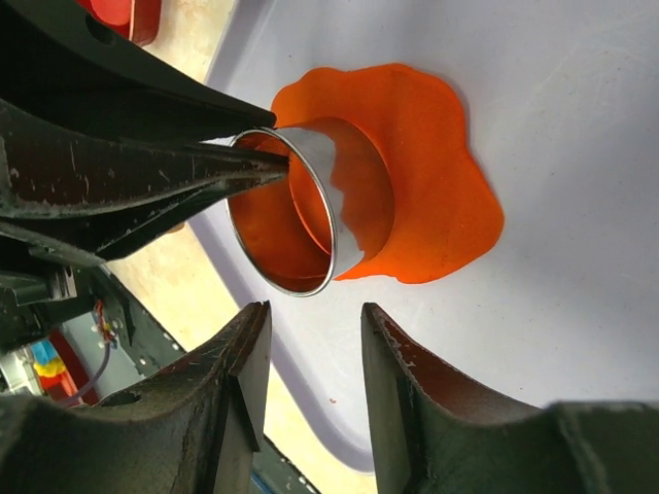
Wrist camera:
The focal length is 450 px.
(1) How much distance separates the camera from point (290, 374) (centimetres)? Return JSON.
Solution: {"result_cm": 28.4}
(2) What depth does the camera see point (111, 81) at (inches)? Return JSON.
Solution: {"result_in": 5.0}
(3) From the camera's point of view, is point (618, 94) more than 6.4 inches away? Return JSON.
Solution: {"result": false}
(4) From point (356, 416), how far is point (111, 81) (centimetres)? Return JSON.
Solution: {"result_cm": 21.0}
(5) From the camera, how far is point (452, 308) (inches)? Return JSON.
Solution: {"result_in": 7.1}
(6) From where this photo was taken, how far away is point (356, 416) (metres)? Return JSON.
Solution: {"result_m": 0.256}
